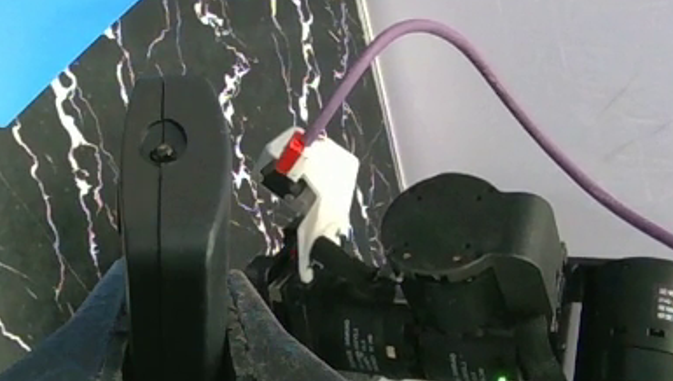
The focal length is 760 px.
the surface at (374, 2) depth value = 83.1cm.
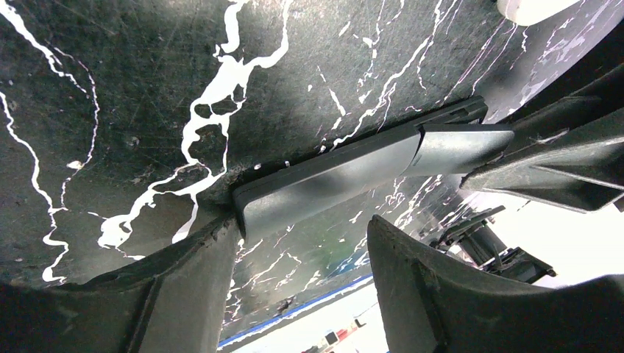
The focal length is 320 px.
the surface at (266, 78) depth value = 9.8cm.
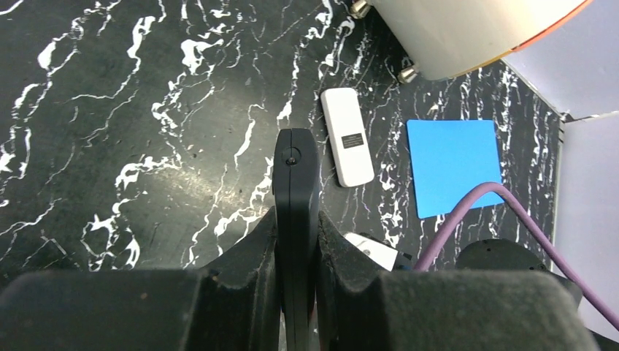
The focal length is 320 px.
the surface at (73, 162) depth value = 28.4cm.
